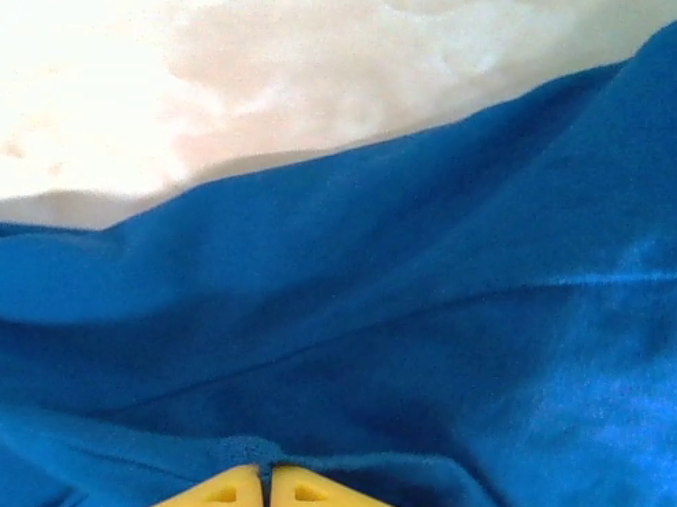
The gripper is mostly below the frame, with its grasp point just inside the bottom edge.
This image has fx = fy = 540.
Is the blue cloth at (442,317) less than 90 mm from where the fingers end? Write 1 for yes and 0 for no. 1
